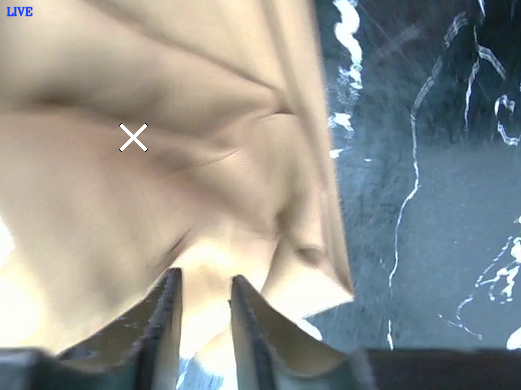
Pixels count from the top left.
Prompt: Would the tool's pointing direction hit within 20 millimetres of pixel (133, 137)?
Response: no

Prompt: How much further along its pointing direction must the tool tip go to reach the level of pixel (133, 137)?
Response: about 59 millimetres

